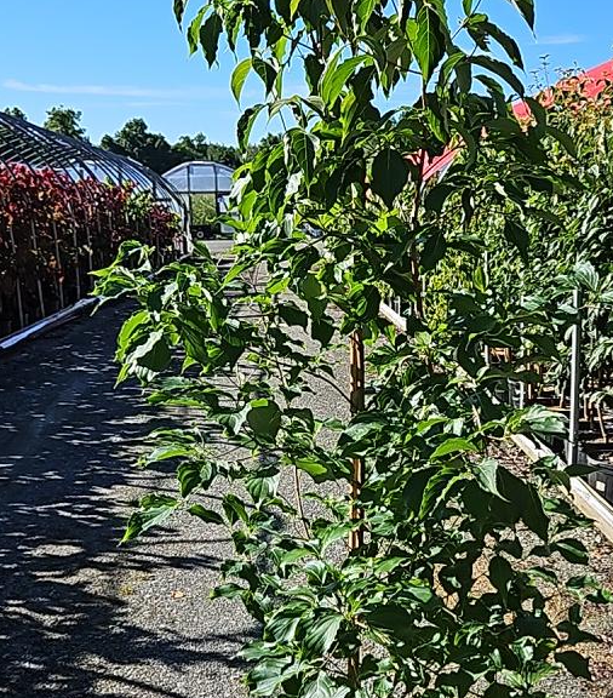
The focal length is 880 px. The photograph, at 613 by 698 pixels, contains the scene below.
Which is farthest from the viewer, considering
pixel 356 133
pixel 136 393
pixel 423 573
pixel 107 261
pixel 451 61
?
pixel 107 261

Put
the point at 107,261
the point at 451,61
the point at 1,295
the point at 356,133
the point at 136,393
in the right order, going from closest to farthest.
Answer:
the point at 451,61 < the point at 356,133 < the point at 136,393 < the point at 1,295 < the point at 107,261

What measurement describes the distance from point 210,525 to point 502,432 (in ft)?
12.8

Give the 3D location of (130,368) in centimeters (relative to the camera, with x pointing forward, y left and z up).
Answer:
(141, 28, -3)

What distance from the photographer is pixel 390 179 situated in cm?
129

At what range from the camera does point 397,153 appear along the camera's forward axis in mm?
1311

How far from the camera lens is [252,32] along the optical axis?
4.98ft

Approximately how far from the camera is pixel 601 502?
16.0 feet

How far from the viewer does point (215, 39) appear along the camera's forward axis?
5.04ft

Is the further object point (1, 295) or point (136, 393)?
point (1, 295)

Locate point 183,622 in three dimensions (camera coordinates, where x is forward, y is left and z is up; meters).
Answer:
(3.86, 0.53, -1.19)

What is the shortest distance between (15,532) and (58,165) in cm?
1249

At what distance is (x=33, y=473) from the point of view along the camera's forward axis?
6.11 metres

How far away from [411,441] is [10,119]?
46.4ft

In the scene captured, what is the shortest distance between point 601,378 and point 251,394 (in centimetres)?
439

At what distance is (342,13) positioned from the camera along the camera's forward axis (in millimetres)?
1383

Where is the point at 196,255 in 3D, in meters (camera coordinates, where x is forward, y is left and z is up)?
(1.61, 0.20, 0.17)

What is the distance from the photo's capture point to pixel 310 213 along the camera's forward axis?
1.63 metres

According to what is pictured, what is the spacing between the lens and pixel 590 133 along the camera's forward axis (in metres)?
5.25

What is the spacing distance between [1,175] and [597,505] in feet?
29.8

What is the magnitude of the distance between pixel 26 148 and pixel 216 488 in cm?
1145

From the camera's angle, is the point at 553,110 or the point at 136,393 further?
the point at 136,393

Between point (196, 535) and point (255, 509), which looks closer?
point (255, 509)
